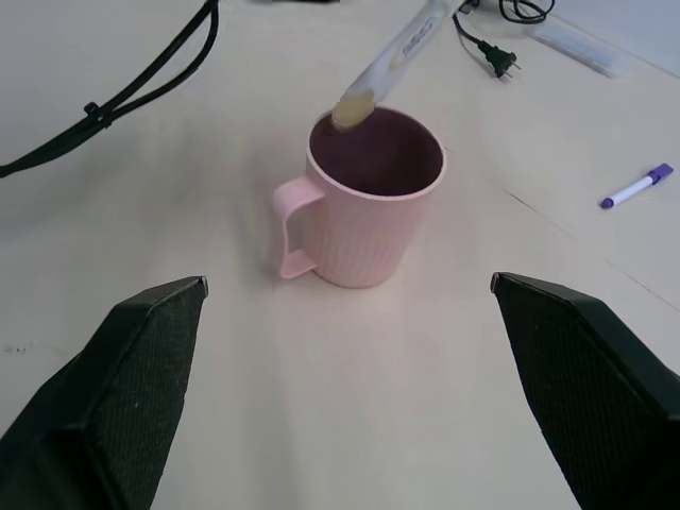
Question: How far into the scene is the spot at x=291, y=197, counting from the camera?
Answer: Around 23.3 centimetres.

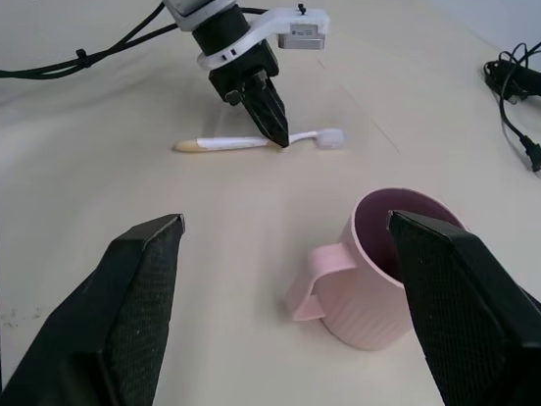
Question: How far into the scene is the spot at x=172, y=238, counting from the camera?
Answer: Around 9.1 centimetres.

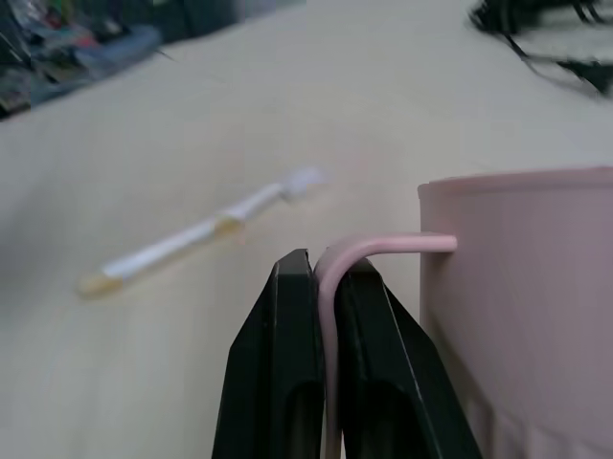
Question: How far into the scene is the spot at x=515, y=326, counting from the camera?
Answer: Around 7.0 centimetres.

